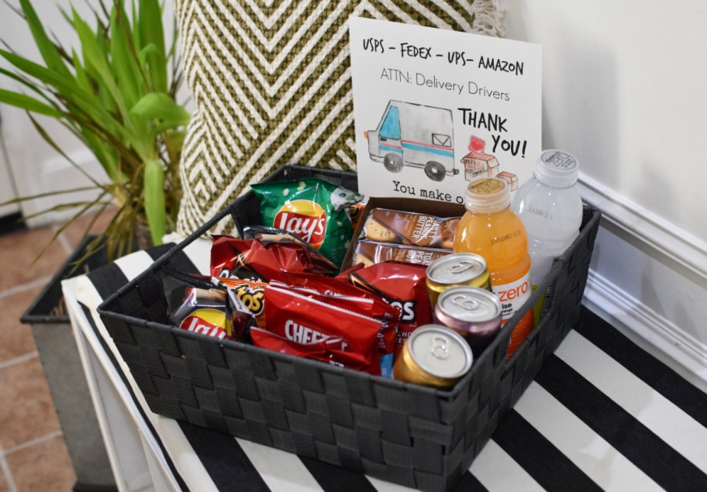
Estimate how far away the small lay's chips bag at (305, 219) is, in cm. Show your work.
Edge pixels: (252, 190), (354, 227)
Actual span ~ 14.6 cm
Apparent span = sqrt((354 - 252)**2 + (227 - 190)**2) = 109 px
Focal length ~ 680 px
Distance = focal length * actual span / apparent span = 680 * 14.6 / 109 = 91.1 cm
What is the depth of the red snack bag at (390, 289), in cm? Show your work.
Edge pixels: (336, 276), (396, 354)
Actual span ~ 10.8 cm
Apparent span = sqrt((396 - 336)**2 + (354 - 276)**2) = 98 px
Distance = focal length * actual span / apparent span = 680 * 10.8 / 98 = 74.9 cm
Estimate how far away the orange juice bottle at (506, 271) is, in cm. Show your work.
Edge pixels: (468, 185), (527, 336)
Actual span ~ 17.2 cm
Apparent span = sqrt((527 - 468)**2 + (336 - 185)**2) = 162 px
Distance = focal length * actual span / apparent span = 680 * 17.2 / 162 = 72.2 cm
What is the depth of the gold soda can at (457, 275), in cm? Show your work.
Edge pixels: (426, 286), (487, 266)
Actual span ~ 6.3 cm
Apparent span = sqrt((487 - 426)**2 + (286 - 266)**2) = 64 px
Distance = focal length * actual span / apparent span = 680 * 6.3 / 64 = 66.9 cm
